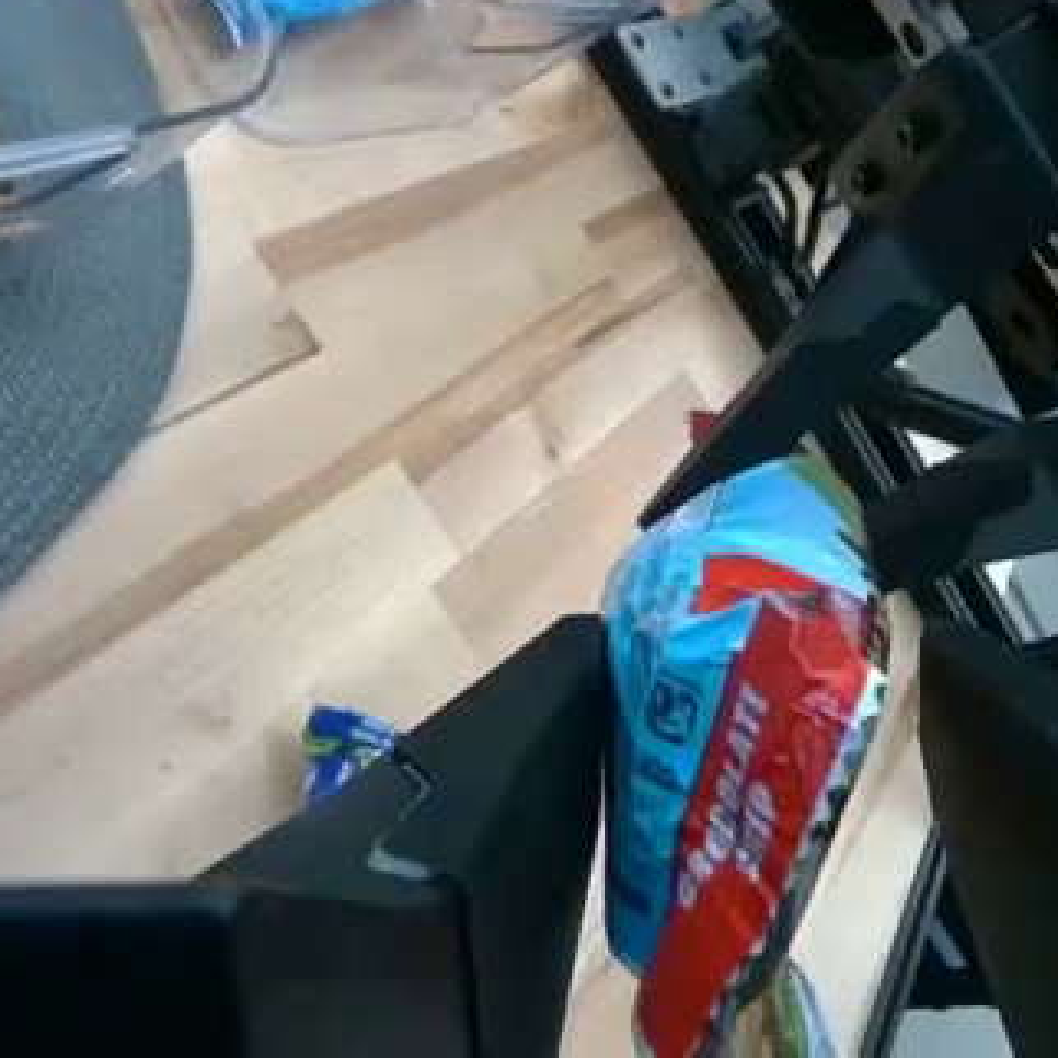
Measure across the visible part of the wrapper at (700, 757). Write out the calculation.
Physical span: about 2.2 cm
Edge pixels: (609, 757), (862, 757)
Apparent span = 862 - 609 = 253 px
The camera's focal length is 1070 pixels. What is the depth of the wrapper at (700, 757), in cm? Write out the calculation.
Depth = focal length * physical span / apparent span = 1070 * 2.2 / 253 = 9.3 cm
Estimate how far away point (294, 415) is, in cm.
35.4
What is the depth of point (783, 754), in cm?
8.6
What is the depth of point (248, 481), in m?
0.33
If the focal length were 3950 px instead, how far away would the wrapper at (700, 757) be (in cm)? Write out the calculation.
Depth = focal length * physical span / apparent span = 3950 * 2.2 / 253 = 34.3 cm
